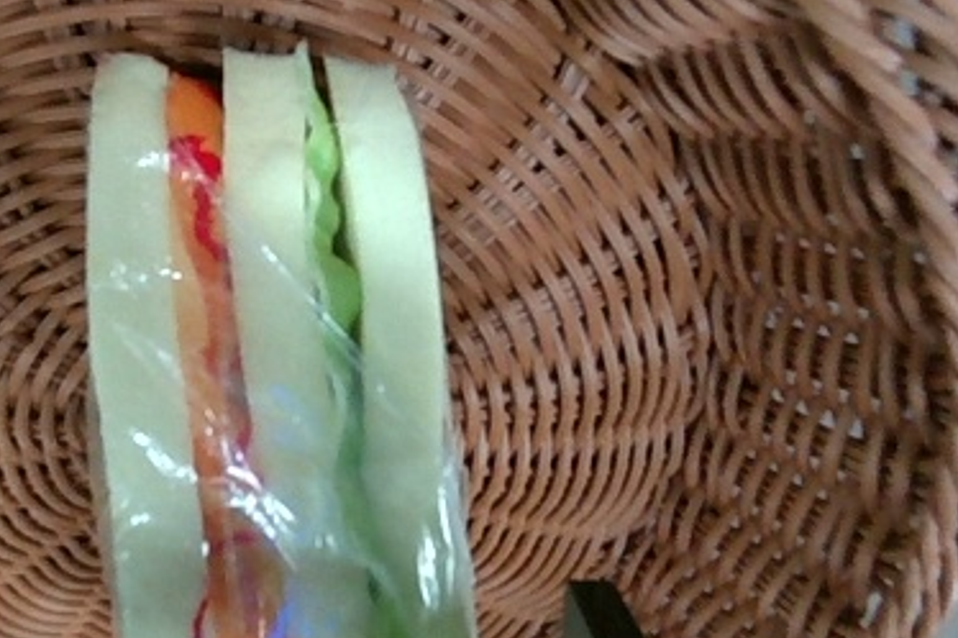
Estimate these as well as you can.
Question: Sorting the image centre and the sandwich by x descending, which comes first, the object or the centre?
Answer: The centre.

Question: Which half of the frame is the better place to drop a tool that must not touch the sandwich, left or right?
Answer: Right.

